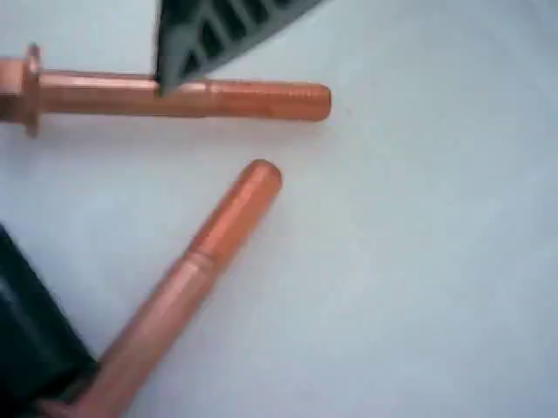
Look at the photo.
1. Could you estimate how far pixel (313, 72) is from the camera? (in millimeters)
176 mm
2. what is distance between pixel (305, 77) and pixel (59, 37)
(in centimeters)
11 cm
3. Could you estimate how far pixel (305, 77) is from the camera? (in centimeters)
18 cm
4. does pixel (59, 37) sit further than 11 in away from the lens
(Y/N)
N
